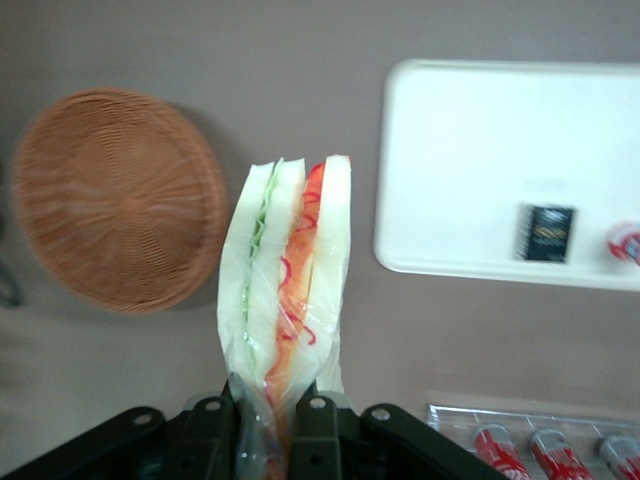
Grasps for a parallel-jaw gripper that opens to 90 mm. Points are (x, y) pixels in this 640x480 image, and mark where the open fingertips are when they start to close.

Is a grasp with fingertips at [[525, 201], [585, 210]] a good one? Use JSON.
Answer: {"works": false, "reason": "slips"}

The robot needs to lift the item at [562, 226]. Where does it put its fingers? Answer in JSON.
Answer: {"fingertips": [[547, 267], [557, 200]]}

